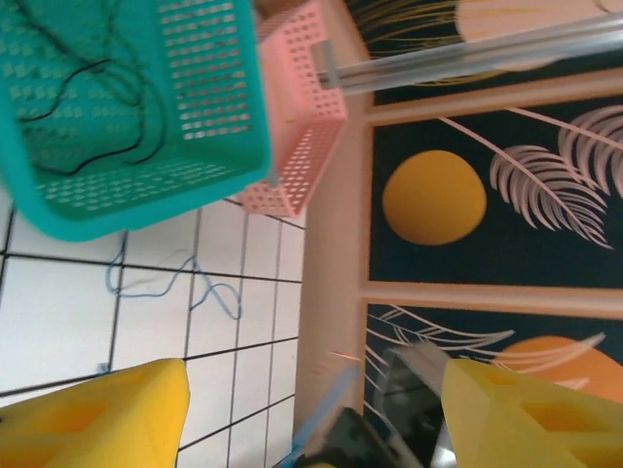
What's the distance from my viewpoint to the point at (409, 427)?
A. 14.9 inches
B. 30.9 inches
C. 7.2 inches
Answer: C.
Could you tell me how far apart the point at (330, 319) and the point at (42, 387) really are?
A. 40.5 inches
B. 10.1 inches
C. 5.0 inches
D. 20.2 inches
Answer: D.
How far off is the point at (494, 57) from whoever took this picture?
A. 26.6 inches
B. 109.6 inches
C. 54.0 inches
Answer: A.
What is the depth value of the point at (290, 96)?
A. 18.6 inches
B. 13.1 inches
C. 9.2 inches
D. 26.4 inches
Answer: D.
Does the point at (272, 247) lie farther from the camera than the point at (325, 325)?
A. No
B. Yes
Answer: A.
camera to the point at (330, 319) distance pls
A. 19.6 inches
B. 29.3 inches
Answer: B.
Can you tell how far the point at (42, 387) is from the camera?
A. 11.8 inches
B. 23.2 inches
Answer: A.
